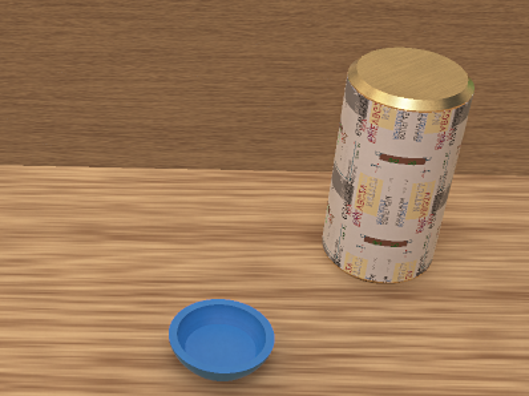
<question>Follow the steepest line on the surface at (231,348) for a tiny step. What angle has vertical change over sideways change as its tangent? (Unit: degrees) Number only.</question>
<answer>0</answer>
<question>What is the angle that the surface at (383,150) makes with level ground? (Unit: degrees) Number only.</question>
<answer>90</answer>
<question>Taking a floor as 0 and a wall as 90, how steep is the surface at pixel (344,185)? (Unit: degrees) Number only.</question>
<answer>90</answer>
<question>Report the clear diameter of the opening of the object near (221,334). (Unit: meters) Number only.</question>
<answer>0.046</answer>
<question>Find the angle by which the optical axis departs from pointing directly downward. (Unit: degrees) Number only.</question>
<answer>55</answer>
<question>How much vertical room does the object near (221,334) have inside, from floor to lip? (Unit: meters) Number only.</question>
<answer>0.010</answer>
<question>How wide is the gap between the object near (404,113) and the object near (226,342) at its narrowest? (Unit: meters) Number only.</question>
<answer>0.070</answer>
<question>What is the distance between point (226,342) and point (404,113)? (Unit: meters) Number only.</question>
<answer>0.150</answer>
